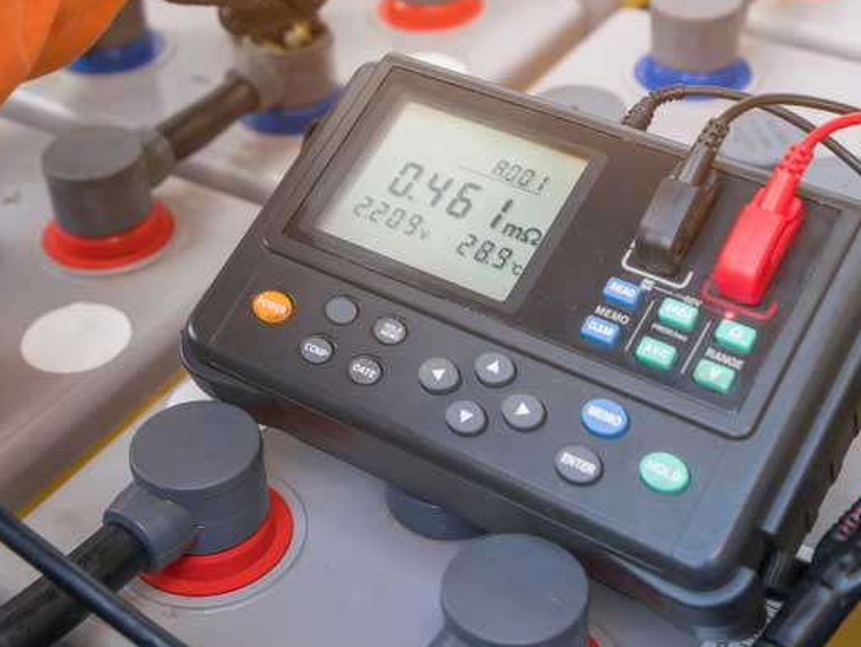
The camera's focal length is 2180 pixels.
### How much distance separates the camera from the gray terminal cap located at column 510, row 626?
88.2cm

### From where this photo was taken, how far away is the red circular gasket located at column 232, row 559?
96.2cm

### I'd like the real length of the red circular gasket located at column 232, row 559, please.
6.3cm

